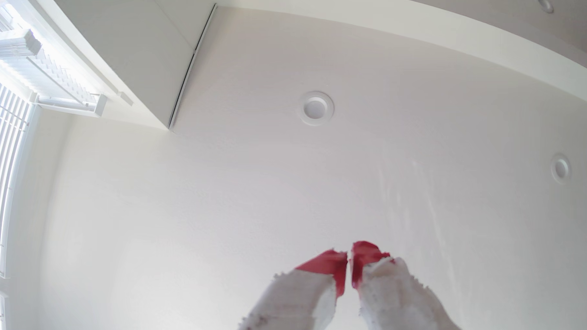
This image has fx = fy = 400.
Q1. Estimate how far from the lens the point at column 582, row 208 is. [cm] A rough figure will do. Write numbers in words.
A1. Forty-six centimetres.

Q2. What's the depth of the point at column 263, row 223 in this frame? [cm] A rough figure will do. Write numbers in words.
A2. Fifty-one centimetres.

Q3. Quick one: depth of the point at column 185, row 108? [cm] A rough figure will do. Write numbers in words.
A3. Fifty-six centimetres.

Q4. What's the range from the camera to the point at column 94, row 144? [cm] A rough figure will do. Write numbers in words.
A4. Fifty-seven centimetres.

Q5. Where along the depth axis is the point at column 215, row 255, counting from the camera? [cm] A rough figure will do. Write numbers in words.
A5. Fifty-one centimetres.

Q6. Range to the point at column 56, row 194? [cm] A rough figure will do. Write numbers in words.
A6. Fifty-seven centimetres.

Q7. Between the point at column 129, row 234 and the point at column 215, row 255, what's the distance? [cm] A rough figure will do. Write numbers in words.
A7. Fourteen centimetres.

